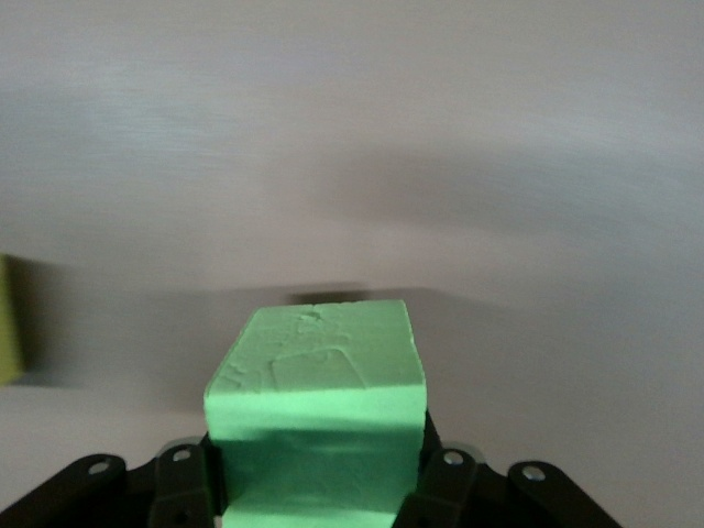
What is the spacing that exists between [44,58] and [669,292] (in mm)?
285

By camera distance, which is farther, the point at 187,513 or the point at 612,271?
the point at 612,271

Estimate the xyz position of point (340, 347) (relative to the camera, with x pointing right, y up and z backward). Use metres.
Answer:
(-0.005, -0.024, -0.133)

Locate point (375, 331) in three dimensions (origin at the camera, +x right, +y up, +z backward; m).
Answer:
(0.007, -0.021, -0.141)

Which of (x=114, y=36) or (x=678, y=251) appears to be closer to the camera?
(x=114, y=36)

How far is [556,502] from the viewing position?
0.10 meters

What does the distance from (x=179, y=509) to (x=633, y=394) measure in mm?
215

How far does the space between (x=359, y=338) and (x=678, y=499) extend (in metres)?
0.22

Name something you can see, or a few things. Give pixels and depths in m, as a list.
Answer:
- green block (320,374): 0.119 m

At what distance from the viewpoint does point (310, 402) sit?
4.44 inches

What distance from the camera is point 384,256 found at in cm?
18.9

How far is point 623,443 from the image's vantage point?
0.22 metres

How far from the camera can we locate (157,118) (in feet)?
0.56

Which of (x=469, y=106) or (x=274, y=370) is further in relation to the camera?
(x=469, y=106)

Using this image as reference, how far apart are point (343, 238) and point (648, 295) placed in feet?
0.47

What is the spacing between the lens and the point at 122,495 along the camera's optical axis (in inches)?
4.07

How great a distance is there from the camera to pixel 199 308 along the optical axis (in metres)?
0.19

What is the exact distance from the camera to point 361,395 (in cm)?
11.2
